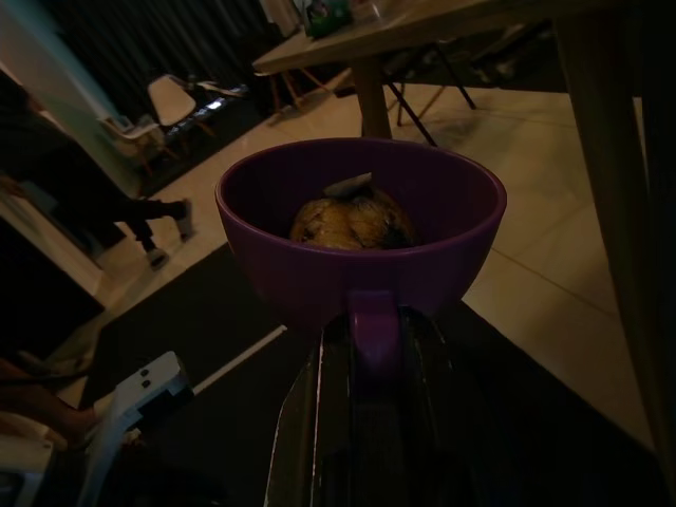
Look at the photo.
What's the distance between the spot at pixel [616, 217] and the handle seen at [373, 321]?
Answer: About 0.417 m
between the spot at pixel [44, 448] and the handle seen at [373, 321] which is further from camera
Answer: The spot at pixel [44, 448]
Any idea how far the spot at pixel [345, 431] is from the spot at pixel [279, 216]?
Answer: About 0.131 m
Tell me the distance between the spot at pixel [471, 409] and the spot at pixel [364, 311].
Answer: About 0.034 m
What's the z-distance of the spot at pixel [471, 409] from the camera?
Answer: About 0.071 m
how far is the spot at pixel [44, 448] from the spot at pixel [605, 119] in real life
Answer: About 0.498 m
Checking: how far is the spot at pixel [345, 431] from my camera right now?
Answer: About 0.068 m
